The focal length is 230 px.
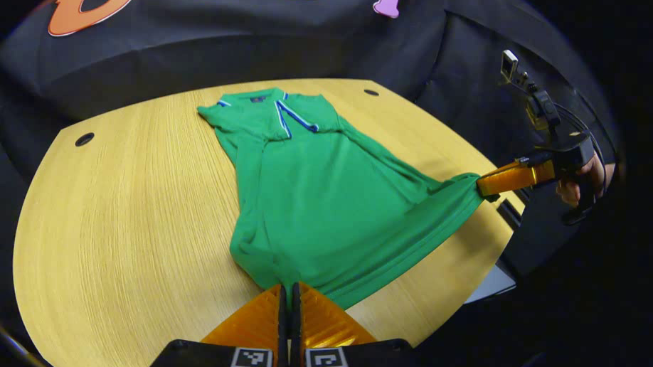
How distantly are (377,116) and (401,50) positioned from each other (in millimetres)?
535

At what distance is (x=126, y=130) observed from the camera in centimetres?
33.5

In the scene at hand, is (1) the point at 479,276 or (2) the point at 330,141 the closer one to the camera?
(1) the point at 479,276

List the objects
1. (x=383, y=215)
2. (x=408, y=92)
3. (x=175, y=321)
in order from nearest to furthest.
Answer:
(x=175, y=321) < (x=383, y=215) < (x=408, y=92)

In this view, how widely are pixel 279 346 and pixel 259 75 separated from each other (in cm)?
70.7

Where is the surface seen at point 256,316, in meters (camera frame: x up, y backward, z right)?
(-0.077, -0.094, -0.034)

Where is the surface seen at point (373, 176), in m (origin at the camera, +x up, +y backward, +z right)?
(0.012, -0.352, 0.073)

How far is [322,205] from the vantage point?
0.939 ft

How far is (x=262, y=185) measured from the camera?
0.290 metres

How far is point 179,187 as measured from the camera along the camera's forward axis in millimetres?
261

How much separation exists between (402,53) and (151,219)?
1.044 meters

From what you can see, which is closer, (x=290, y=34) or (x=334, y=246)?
(x=334, y=246)

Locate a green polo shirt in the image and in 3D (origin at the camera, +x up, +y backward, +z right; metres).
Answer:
(324,200), at (-0.024, -0.293, -0.002)

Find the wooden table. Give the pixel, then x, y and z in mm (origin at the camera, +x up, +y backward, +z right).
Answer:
[124,221], at (-51, -198, -251)

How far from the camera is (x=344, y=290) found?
0.612 ft

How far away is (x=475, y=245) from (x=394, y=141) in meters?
0.284

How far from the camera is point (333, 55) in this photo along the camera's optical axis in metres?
0.660

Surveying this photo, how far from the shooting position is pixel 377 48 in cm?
71.0

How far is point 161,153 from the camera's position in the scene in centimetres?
30.4
